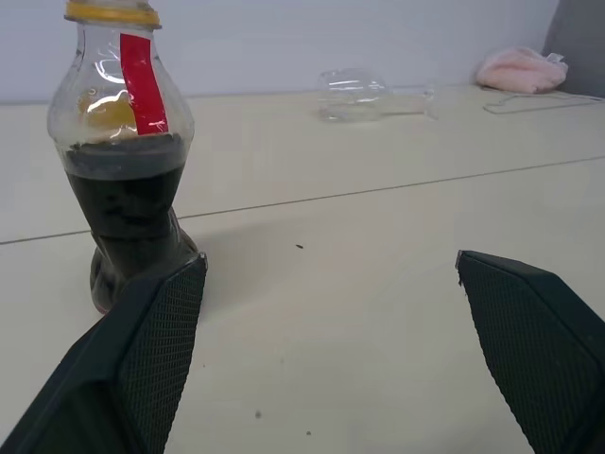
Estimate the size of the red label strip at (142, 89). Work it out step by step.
Real size ~ 3.5 cm
Endpoints: (131, 35), (152, 134)
Size in the image = sqrt((152 - 131)**2 + (134 - 35)**2) = 101 px
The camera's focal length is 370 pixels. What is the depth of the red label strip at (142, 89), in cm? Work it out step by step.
Distance = focal length * real size / size in the image = 370 * 3.5 / 101 = 12.8 cm
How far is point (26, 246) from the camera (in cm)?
22.9
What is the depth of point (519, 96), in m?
0.71
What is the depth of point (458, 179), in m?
0.35
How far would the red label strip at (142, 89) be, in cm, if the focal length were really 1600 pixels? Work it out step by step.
Distance = focal length * real size / size in the image = 1600 * 3.5 / 101 = 55.4 cm
